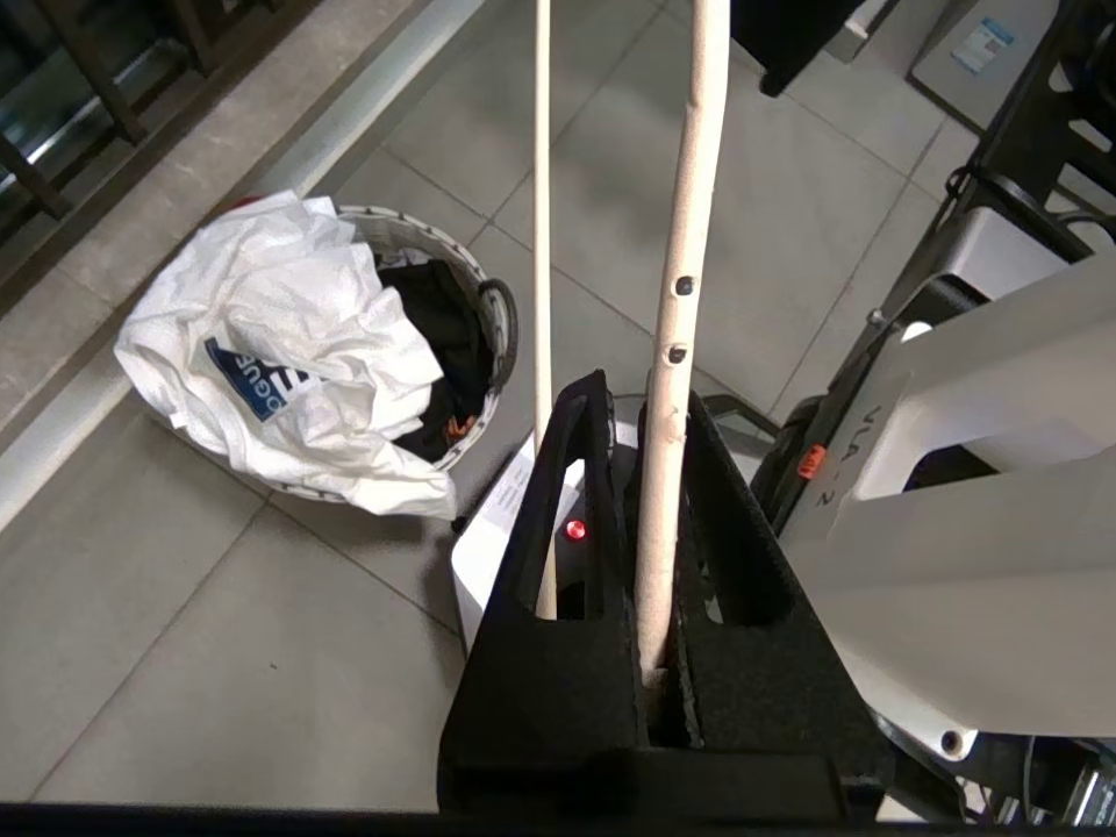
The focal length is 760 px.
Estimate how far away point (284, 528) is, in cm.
120.6
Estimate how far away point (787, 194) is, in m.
1.505
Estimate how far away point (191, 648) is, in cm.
114.9
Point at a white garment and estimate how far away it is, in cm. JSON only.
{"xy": [264, 300], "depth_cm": 83.8}
